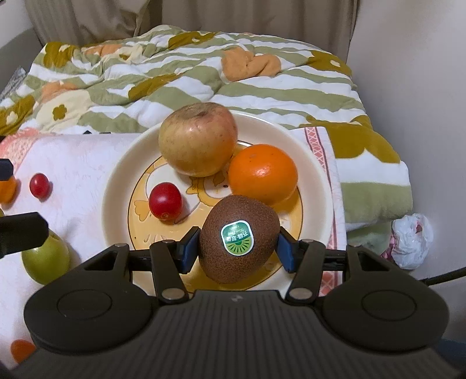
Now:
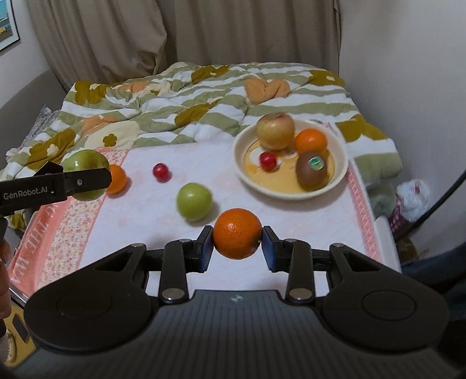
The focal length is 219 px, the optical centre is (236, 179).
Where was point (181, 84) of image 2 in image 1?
[156, 49]
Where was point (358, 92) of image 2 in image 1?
[366, 87]
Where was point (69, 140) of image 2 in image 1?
[28, 108]
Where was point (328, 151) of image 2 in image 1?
[297, 190]
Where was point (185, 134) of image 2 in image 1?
[127, 113]
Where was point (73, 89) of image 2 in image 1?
[43, 51]
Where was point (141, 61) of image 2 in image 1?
[122, 21]
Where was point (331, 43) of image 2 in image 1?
[343, 24]
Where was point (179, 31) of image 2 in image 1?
out of view
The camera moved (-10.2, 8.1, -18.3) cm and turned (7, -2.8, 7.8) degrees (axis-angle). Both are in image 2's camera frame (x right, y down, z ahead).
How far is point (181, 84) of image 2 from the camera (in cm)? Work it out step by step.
In image 1: (156, 49)
Lens distortion: too large to triangulate
Estimated depth ≈ 109.6 cm
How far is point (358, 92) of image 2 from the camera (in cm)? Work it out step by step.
In image 1: (366, 87)
Lens distortion: too large to triangulate
Estimated depth ≈ 100.5 cm
